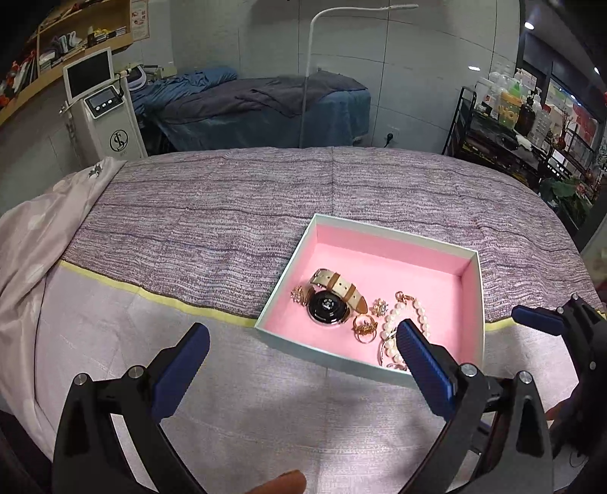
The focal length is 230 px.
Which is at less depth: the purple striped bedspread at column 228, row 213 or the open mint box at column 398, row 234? the open mint box
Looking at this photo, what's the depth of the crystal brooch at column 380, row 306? roughly 233 mm
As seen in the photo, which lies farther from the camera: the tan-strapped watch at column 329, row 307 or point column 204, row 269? point column 204, row 269
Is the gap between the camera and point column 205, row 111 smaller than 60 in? yes
